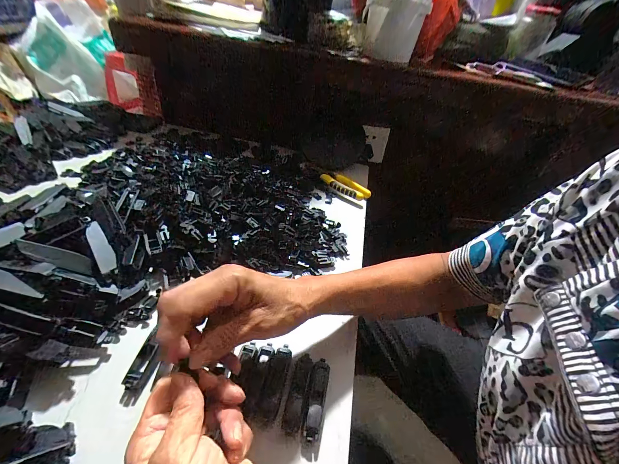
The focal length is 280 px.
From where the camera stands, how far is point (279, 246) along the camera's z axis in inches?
15.27

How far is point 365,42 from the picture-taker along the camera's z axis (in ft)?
1.662

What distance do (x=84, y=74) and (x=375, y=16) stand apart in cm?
219.4

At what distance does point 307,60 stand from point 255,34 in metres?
0.113

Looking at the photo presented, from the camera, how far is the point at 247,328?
0.208m

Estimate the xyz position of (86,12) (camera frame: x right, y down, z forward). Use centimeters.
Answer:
(-138.8, -136.8, 171.7)

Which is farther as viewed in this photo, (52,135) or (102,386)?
(52,135)

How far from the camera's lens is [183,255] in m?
0.353

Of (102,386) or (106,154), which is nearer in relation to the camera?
(102,386)

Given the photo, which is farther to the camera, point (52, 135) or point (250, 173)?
point (52, 135)

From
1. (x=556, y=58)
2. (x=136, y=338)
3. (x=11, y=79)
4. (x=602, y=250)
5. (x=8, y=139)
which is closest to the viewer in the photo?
(x=602, y=250)

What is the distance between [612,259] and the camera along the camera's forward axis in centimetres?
17.8

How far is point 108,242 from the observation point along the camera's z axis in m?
0.318

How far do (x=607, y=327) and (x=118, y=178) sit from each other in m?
0.576

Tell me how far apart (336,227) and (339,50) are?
0.332 meters

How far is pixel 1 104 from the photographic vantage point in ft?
4.829

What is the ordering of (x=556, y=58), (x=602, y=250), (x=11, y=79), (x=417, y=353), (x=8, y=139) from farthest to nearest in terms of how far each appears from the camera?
(x=11, y=79)
(x=556, y=58)
(x=8, y=139)
(x=417, y=353)
(x=602, y=250)

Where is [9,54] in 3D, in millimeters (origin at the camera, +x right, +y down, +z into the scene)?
(-1653, -978, 1519)

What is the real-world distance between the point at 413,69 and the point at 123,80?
2272 millimetres

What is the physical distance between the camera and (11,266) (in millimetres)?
262

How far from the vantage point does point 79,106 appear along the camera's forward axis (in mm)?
614

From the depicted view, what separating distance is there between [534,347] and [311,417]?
19.5 centimetres

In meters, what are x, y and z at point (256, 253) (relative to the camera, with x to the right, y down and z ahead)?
(-0.071, 0.029, 0.372)
